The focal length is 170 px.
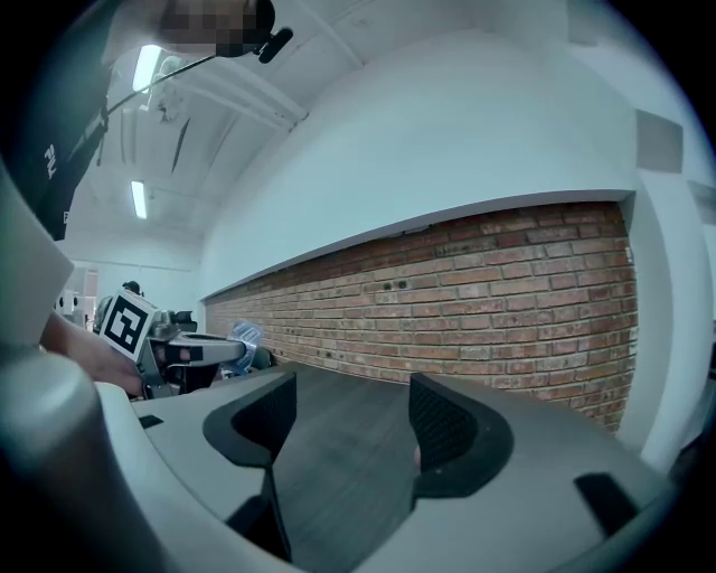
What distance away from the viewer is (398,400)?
0.555 meters

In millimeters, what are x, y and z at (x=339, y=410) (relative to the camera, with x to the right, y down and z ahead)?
(-62, 422, 513)

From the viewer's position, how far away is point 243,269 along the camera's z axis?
1.378m

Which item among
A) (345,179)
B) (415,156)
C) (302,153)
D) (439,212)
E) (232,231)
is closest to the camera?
(439,212)

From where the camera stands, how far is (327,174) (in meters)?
0.849

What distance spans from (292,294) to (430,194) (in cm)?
101.0

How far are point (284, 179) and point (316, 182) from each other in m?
0.435

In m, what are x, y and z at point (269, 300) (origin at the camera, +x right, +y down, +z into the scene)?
(-0.735, 0.097, 1.312)

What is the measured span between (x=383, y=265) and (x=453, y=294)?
1.100 feet

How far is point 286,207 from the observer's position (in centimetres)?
104.1

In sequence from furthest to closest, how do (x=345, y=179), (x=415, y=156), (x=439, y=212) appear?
1. (x=345, y=179)
2. (x=415, y=156)
3. (x=439, y=212)

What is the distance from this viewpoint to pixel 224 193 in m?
2.098

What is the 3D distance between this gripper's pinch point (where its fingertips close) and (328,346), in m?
0.886

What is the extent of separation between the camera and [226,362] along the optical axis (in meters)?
0.187

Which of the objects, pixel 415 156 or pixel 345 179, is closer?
pixel 415 156

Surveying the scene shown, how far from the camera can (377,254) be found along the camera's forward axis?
0.801m

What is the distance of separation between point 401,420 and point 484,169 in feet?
2.880

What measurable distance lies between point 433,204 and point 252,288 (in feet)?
5.448

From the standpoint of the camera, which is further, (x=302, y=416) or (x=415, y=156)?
(x=415, y=156)

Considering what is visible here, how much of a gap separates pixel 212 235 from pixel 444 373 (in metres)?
3.772

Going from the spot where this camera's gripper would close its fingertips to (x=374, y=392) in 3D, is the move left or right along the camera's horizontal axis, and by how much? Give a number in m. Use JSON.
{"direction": "right", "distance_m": 0.076}

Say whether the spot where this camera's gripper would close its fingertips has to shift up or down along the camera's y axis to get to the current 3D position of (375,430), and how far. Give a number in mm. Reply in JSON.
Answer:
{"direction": "down", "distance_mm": 353}

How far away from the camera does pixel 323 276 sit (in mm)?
983

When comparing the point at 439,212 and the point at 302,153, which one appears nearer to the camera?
the point at 439,212

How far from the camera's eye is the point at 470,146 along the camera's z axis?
0.455m

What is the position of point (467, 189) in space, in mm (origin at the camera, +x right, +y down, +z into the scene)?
(377, -342, 474)

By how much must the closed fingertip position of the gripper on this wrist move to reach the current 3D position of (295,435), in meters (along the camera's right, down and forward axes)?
(-0.166, 0.361, 0.265)
